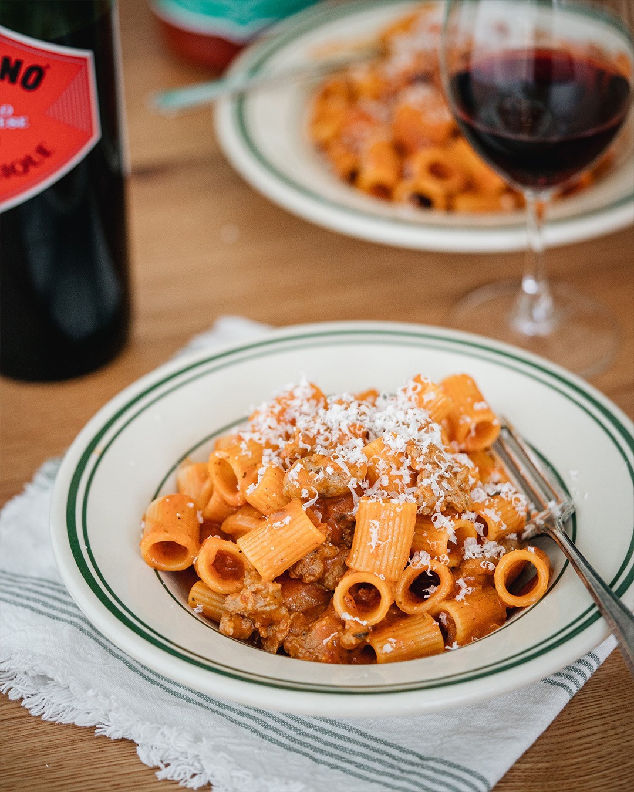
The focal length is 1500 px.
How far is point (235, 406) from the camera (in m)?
0.61
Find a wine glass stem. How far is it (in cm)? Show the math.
Pixel: (535, 277)
Edge pixels: (533, 334), (536, 193)
Span in the image = √((536 - 533)² + (334 - 193)²) = 141 px
Physical span ≈ 6.8 cm
Distance from the camera = focal length · physical span / span in the image = 1500 · 6.8 / 141 = 72.3 cm
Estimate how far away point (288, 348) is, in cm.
62.7
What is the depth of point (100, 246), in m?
0.66
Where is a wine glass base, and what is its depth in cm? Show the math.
Pixel: (566, 336)
Edge pixels: (457, 304), (617, 344)
Span in the image = √((617 - 457)² + (344 - 304)²) = 165 px
Physical span ≈ 7.9 cm
Distance from the camera = focal length · physical span / span in the image = 1500 · 7.9 / 165 = 71.8 cm
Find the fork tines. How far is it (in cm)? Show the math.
Pixel: (531, 473)
Edge pixels: (499, 433), (565, 518)
Span in the image = √((565 - 499)² + (518 - 433)²) = 108 px
Physical span ≈ 4.1 cm
Distance from the camera = focal length · physical span / span in the image = 1500 · 4.1 / 108 = 56.9 cm
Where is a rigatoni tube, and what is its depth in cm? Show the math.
Pixel: (281, 540)
Edge pixels: (250, 562), (310, 520)
Span in the image = √((310 - 250)² + (562 - 520)²) = 73 px
Physical span ≈ 2.5 cm
Distance from the camera = focal length · physical span / span in the image = 1500 · 2.5 / 73 = 51.4 cm
